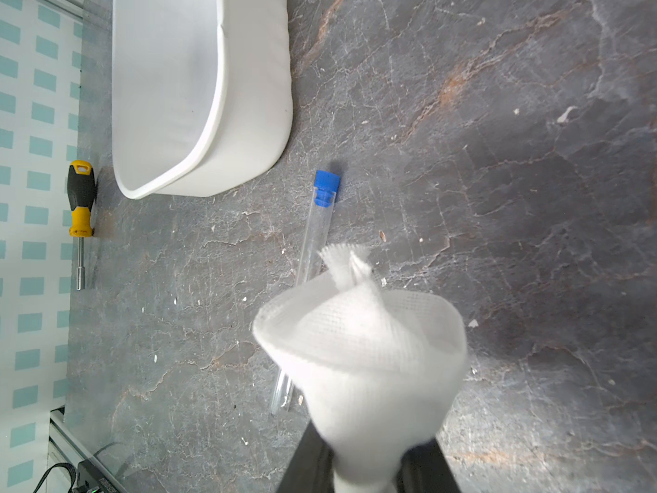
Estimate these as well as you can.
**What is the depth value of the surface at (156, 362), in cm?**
about 36.2cm

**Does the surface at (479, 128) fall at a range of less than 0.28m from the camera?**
yes

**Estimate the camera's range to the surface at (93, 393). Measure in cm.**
about 49.0cm

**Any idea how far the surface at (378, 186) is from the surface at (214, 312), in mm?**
about 192mm

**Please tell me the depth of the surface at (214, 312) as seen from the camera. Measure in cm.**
about 29.2cm

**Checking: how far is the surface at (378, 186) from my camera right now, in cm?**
about 18.4cm

